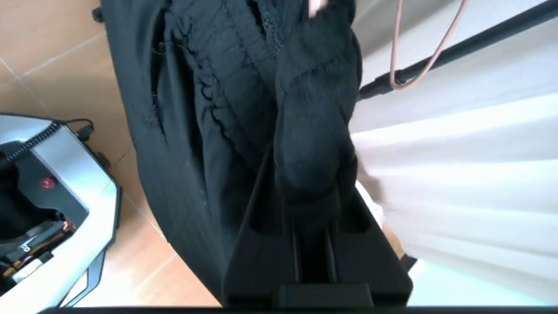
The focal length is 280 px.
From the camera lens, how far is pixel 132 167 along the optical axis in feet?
3.473

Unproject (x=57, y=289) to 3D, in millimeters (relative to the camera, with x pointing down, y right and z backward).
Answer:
(334, -560, -708)

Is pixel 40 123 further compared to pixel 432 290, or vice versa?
pixel 432 290

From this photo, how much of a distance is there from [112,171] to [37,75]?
1.391 feet

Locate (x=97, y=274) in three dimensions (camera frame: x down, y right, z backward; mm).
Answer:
(322, -500, -772)

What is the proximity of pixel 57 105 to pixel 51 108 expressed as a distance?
25mm

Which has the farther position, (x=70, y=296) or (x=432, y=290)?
(x=432, y=290)

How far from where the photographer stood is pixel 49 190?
75.2cm

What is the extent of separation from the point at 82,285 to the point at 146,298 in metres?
0.340

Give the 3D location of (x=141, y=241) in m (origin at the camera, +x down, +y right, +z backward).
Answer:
(0.310, -0.506, -1.045)

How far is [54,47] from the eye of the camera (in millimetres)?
1010

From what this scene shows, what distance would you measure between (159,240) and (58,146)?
489mm

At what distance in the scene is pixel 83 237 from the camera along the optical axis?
75.1 cm

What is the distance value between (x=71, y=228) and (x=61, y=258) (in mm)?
98

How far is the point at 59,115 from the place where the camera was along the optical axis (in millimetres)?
1003

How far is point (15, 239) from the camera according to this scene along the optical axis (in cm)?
69.9

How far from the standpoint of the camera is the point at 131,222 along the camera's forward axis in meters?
1.035

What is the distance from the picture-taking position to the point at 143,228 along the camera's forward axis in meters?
1.051

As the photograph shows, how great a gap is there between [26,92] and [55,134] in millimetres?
363

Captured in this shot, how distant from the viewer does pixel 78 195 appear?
0.766 meters
